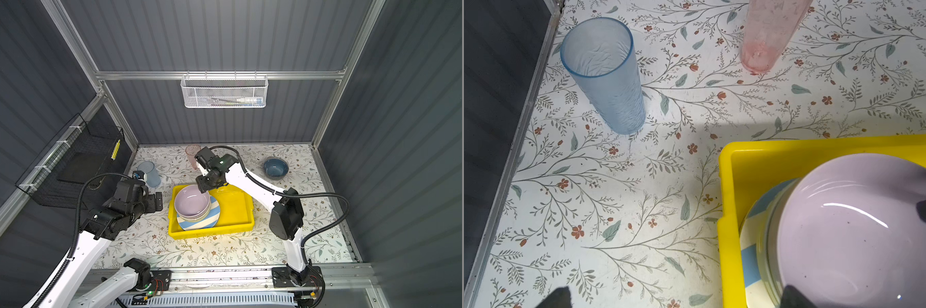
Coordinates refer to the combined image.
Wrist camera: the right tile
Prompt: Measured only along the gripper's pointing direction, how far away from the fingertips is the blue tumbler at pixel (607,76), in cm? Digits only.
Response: 20.1

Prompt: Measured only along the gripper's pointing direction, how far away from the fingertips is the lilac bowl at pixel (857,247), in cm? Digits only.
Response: 10.1

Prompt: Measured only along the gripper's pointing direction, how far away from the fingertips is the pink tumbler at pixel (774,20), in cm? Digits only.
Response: 29.0

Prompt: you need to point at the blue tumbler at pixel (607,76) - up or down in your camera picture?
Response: up

